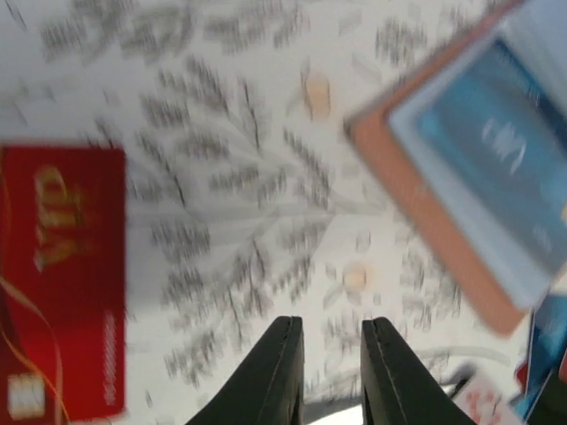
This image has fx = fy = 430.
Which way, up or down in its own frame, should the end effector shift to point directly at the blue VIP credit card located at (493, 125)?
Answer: Move the gripper up.
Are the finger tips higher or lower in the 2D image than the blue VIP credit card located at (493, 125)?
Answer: The finger tips are lower in the 2D image.
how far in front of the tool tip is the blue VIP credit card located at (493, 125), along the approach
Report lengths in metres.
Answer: Still 0.090 metres.
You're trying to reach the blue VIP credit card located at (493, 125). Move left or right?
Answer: right
